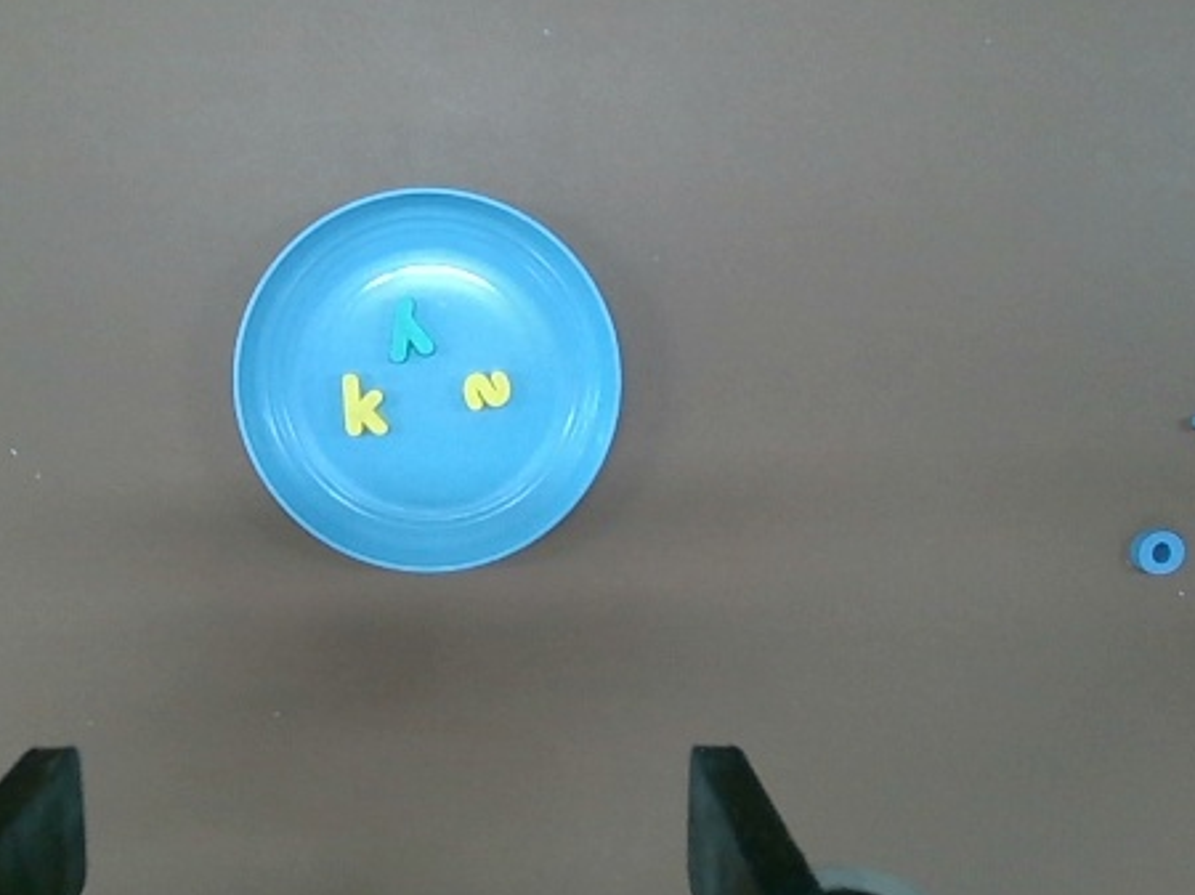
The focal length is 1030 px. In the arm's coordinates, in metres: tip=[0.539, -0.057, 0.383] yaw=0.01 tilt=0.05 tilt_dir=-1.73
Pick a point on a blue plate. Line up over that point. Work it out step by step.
Blue plate: at (426, 354)
Going straight down, the gripper lands at: (441, 400)
Error right in the picture ≈ -0.008 m
Error up in the picture ≈ 0.025 m
Picture right, in the arm's axes = (cos(yaw), sin(yaw)) = (cos(0.01), sin(0.01)) = (1.000, 0.010)
Picture up, in the arm's axes = (-sin(yaw), cos(yaw)) = (-0.010, 1.000)
Move = error right · picture right + error up · picture up = -0.008 · (1.000, 0.010) + 0.025 · (-0.010, 1.000) = (-0.008, 0.025) m
Target = tip + move = (0.539, -0.057) + (-0.008, 0.025) = (0.531, -0.032) m
Length of the move = √((-0.008)² + 0.025²) = 0.026 m
Lined up before moving (within 0.02 m)? 0.026 ≥ 0.02, so no
